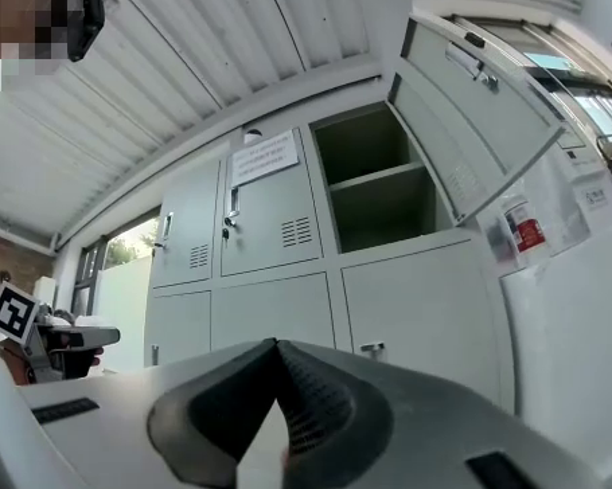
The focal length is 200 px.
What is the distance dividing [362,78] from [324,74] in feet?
0.871

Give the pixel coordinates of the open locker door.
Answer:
(474, 96)

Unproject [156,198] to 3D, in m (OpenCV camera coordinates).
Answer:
(-1.583, -0.501, 1.798)

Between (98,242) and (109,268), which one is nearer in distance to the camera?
(109,268)

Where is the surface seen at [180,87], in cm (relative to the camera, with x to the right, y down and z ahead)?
(-91.8, -121.1, 113.5)

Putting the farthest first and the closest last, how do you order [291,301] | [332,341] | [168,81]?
[168,81] > [291,301] > [332,341]

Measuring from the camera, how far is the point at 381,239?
767 millimetres

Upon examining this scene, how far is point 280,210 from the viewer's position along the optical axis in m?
0.493

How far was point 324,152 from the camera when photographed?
0.669 meters

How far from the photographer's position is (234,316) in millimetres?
433

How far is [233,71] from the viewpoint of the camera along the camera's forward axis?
114.9 cm

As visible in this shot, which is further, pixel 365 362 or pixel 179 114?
pixel 179 114

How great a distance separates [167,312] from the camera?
0.494 metres

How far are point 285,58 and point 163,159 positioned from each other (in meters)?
1.347

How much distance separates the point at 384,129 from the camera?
60.5cm

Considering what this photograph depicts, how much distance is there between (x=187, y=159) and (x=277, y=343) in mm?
1902

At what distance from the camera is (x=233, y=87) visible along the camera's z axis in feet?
4.159

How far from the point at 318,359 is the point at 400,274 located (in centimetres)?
33.1
